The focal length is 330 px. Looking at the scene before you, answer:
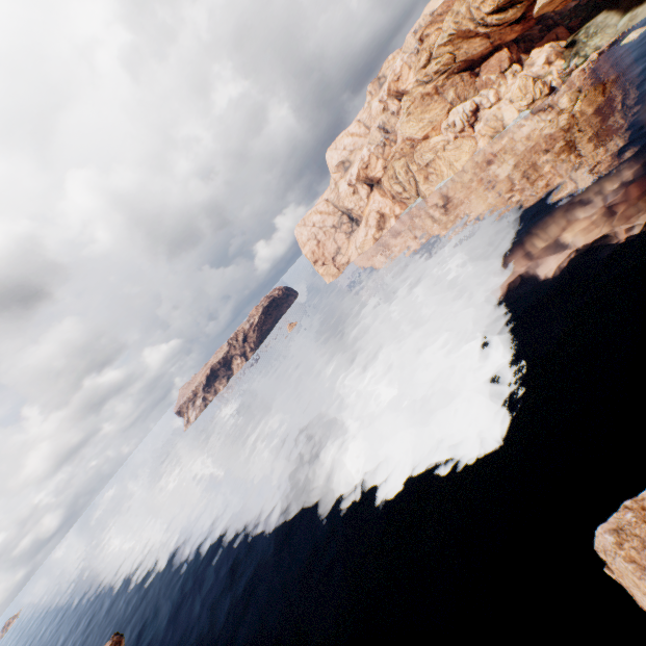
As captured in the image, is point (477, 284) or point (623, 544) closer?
point (623, 544)

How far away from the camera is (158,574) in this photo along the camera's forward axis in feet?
238

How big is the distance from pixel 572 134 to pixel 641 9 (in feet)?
147

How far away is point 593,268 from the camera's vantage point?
3567cm

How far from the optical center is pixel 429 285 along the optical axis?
65.2 meters

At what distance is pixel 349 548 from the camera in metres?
35.8

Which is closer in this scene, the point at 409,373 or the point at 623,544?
the point at 623,544

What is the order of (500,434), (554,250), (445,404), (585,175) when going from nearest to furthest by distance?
(500,434)
(445,404)
(554,250)
(585,175)

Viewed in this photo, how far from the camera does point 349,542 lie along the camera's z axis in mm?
36423

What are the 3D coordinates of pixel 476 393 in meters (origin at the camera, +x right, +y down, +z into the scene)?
(16.91, 7.71, 36.60)

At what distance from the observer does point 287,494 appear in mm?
53227

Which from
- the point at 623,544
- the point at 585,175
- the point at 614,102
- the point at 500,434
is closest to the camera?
the point at 623,544

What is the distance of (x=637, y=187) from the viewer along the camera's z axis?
38.8 metres

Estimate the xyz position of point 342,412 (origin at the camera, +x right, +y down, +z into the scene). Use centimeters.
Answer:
(350, 1534, 5742)

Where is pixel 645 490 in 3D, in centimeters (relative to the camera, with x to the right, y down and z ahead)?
(1874, 970, 1954)

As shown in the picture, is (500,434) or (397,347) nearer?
(500,434)

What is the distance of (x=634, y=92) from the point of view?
54210 millimetres

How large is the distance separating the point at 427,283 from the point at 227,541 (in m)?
59.9

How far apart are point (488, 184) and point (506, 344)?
55394mm

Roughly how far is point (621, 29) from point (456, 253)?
70659mm

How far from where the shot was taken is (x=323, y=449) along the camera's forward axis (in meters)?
54.1

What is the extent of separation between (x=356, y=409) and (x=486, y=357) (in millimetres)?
22909

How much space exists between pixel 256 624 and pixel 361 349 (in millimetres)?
45641
